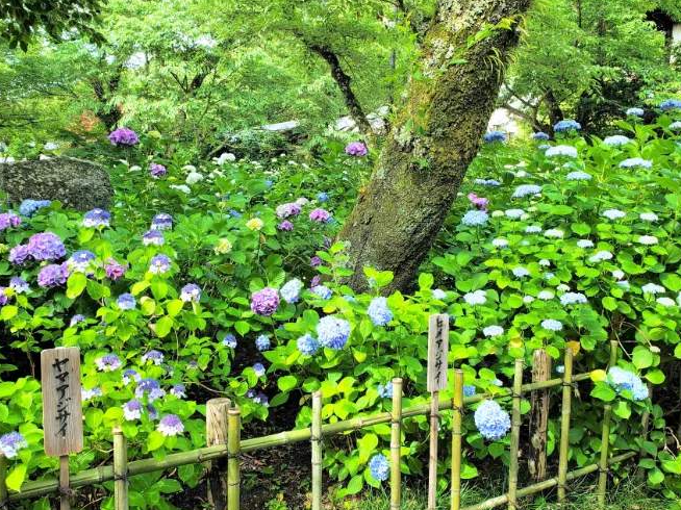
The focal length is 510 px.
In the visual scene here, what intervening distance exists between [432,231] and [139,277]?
1271 mm

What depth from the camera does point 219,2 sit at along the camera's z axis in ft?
22.1

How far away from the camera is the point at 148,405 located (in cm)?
132

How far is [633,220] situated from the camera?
2.16m

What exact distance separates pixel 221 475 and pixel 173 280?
94cm

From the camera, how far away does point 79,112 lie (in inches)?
440

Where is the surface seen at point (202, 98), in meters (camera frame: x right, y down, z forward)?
(-2.57, -2.93, 9.54)

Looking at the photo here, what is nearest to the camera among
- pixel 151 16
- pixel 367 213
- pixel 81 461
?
pixel 81 461

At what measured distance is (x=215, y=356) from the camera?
1.97 meters

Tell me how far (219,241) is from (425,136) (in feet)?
3.36

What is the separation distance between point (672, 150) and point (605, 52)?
31.2 feet

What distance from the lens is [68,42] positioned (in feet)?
33.6

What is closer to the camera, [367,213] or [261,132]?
[367,213]

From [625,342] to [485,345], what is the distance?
75cm

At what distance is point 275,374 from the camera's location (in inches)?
91.2

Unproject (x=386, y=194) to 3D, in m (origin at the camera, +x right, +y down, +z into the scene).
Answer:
(0.22, -0.28, 2.36)

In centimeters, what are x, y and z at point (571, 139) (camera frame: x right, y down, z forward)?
(140, -70, 306)

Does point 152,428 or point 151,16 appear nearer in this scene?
point 152,428

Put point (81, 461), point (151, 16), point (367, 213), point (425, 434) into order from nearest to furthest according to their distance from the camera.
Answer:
point (81, 461) < point (425, 434) < point (367, 213) < point (151, 16)

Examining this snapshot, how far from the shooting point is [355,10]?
20.6ft

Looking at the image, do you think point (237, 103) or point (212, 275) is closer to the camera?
point (212, 275)

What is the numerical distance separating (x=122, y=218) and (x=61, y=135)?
435 centimetres

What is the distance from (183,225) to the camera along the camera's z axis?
2.18 m
